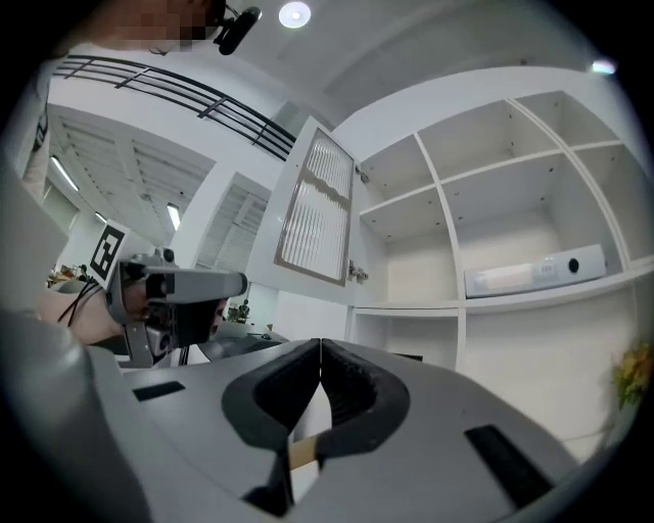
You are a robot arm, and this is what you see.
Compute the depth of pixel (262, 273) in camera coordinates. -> 27.7 cm
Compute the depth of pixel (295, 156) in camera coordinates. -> 37.9 cm
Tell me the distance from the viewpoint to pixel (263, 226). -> 29.3 cm
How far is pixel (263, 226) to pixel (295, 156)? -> 24.3 cm
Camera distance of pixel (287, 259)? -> 31.8 cm
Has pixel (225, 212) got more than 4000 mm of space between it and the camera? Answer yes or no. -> No
